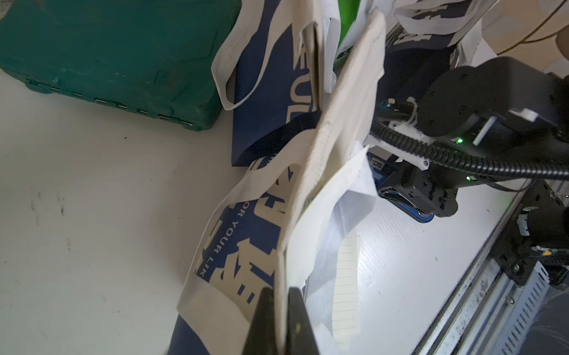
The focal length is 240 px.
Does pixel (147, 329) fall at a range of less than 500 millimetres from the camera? yes
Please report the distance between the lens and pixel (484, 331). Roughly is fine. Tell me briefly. About 392 millimetres from the camera.
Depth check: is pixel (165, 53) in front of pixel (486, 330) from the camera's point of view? yes
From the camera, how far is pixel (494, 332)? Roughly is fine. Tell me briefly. 395 millimetres from the camera.
